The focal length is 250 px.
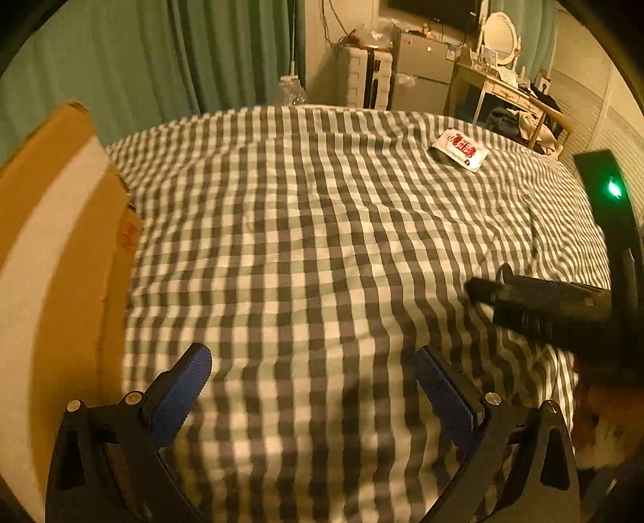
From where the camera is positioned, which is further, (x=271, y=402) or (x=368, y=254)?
(x=368, y=254)

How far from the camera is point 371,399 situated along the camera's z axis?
124mm

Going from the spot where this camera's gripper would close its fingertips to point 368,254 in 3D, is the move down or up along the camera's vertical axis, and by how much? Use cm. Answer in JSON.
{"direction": "up", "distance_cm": 4.9}

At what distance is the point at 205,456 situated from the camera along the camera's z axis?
0.338 ft

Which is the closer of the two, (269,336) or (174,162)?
(269,336)

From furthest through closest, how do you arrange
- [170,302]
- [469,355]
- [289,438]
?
[170,302]
[469,355]
[289,438]

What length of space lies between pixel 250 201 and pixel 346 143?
127mm

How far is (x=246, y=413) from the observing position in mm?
118

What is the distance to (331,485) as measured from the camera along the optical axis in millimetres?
97

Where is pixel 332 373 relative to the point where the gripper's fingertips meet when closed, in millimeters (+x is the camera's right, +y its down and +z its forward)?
(11, 21, 1)

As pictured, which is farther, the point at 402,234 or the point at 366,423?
the point at 402,234

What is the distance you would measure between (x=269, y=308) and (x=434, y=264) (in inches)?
4.79

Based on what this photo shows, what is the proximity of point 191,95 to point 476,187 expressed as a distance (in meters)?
1.961

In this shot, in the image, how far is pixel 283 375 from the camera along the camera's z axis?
130 mm

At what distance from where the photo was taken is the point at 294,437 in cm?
11.3

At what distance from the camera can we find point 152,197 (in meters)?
0.204

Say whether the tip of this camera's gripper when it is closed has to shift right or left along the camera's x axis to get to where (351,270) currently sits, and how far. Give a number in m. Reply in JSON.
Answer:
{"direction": "right", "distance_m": 0.026}

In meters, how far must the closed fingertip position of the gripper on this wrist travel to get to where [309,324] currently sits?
0.018

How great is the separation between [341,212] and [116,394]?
0.713 ft

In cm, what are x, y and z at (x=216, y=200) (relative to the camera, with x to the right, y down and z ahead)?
(-8.5, -6.5, 20.0)

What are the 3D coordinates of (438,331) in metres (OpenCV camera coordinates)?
(0.080, 0.037, 0.142)

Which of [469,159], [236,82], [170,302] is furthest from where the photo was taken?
[236,82]

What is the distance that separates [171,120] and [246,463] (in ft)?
6.174

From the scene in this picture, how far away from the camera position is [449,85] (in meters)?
1.050

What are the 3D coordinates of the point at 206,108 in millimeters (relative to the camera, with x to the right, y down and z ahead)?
(-816, -1275, 1453)

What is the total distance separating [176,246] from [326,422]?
170 millimetres

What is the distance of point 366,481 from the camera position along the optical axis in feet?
0.320
